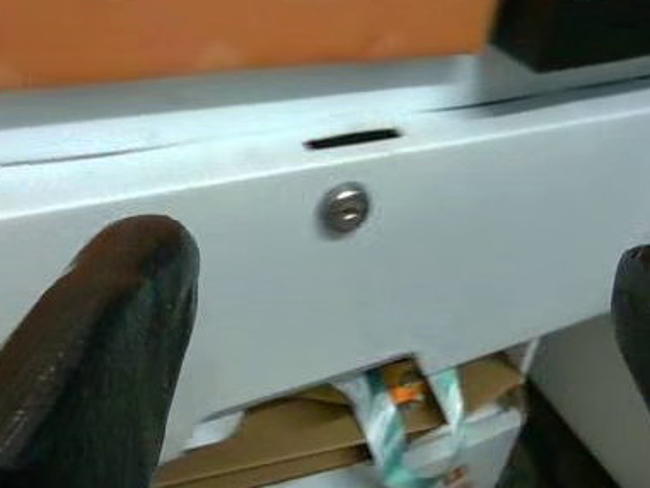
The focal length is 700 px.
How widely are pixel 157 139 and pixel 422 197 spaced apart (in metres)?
0.107

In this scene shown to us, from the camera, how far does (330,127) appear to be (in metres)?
0.263

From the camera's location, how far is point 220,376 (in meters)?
0.303

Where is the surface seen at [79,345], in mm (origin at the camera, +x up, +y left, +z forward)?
(-10, 23, 67)

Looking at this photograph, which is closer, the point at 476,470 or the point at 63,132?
the point at 63,132

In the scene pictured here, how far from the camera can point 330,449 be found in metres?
0.421

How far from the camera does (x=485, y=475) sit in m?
0.568

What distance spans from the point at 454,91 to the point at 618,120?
0.082m

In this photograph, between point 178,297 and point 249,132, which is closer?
point 178,297

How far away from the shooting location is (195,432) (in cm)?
34.6

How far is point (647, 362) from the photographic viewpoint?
9.1cm

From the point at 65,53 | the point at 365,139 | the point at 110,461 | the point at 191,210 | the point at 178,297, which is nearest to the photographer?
the point at 110,461

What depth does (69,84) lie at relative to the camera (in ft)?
0.689

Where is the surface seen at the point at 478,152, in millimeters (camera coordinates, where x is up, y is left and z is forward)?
(37, -63, 281)

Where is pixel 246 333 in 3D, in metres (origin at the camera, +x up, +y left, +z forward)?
(-0.037, 0.032, 0.292)

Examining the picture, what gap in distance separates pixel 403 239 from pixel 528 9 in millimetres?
105

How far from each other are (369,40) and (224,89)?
0.053 meters

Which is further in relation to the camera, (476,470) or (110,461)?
(476,470)

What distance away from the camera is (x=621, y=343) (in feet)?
0.326

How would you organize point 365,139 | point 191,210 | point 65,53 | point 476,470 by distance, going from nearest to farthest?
point 65,53
point 191,210
point 365,139
point 476,470

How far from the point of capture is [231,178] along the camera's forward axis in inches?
9.42

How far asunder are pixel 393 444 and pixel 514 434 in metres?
0.155
